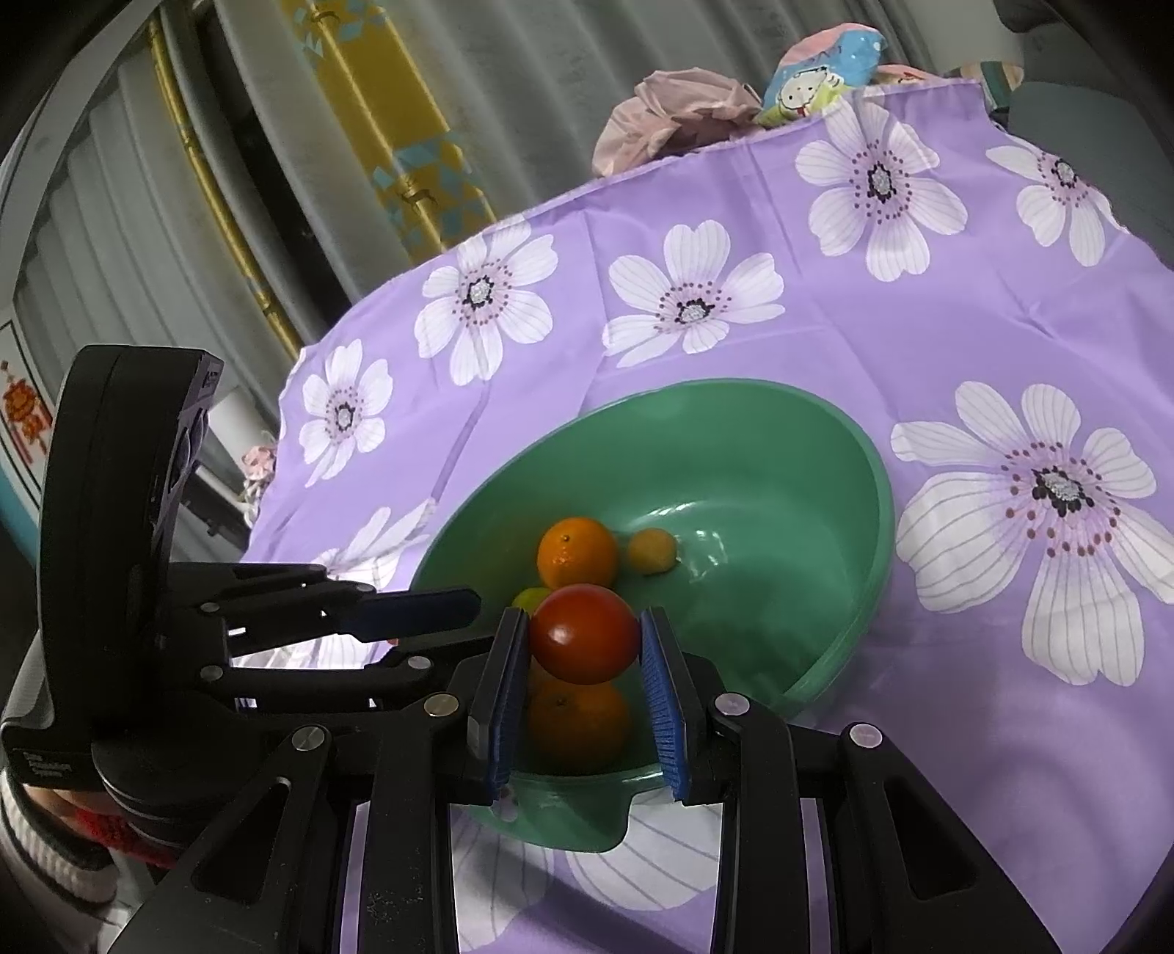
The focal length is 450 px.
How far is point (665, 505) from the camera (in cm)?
25.7
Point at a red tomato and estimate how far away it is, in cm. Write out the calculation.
Location: (585, 634)
Endpoints: (584, 584), (584, 684)
Size in the image = 684 − 584 = 100 px
True size ≈ 2.6 cm
Distance = focal length × true size / size in the image = 450 × 2.6 / 100 = 11.7 cm
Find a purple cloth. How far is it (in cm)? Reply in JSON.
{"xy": [890, 256], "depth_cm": 39.6}
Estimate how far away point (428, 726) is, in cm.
7.0
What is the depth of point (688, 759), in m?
0.067
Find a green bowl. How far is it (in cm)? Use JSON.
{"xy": [768, 485], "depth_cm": 21.8}
